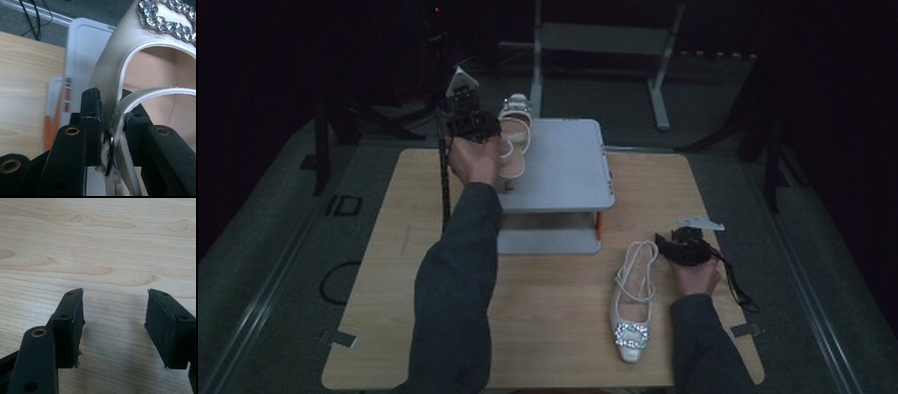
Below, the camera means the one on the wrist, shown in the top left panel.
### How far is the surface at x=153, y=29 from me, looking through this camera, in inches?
Approx. 5.6 in.

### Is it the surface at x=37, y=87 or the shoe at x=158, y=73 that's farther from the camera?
The surface at x=37, y=87.

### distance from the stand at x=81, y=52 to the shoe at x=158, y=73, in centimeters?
Approx. 8.4 cm.

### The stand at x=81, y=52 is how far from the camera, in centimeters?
Approx. 19.4 cm.

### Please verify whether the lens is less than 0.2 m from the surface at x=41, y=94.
No.

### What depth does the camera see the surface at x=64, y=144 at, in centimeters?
Approx. 6.5 cm.

